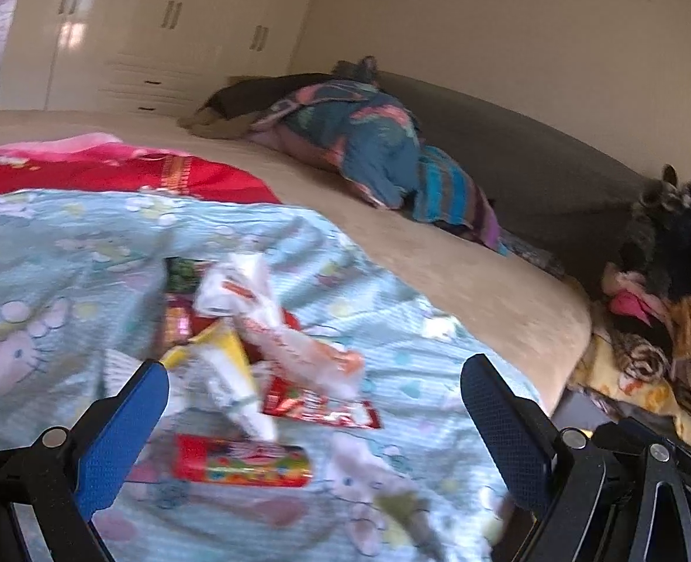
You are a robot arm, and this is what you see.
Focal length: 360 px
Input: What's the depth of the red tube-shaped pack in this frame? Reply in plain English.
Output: The red tube-shaped pack appears at a camera distance of 20.0 cm.
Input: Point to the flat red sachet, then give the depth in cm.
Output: column 321, row 407, 25.8 cm
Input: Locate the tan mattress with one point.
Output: column 456, row 274
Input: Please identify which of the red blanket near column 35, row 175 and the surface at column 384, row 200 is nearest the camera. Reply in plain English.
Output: The red blanket near column 35, row 175 and the surface at column 384, row 200 differ in depth, and the closer of them is the red blanket near column 35, row 175.
